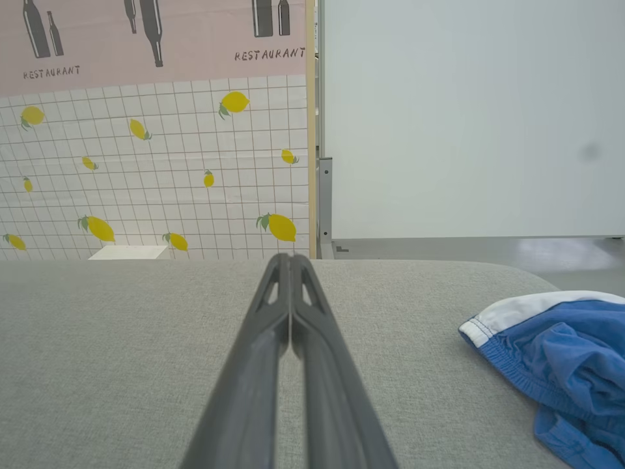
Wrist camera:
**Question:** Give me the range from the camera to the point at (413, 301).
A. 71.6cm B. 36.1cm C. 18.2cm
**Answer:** B.

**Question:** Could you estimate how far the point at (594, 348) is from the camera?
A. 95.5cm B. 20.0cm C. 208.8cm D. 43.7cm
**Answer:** B.

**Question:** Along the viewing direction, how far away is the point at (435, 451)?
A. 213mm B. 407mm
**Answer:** A.

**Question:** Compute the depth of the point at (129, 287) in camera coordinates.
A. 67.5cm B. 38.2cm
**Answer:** B.

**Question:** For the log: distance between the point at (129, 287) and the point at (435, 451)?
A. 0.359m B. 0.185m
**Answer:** A.

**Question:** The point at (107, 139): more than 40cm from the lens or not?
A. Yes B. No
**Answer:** A.

